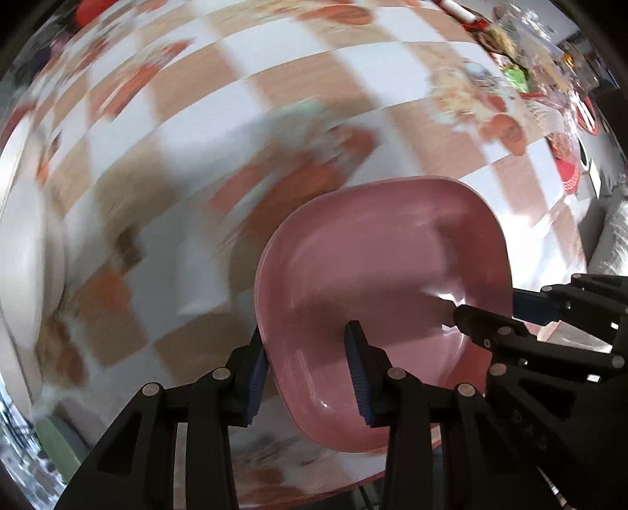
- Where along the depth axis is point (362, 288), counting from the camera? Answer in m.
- Around 0.121 m.
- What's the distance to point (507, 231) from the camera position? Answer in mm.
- Around 129 mm.
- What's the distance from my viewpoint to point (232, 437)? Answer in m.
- Around 0.122 m.
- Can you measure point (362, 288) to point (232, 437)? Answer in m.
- Around 0.125 m.
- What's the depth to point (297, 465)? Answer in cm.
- Around 12.6 cm.
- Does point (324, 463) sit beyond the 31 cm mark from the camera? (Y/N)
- N.
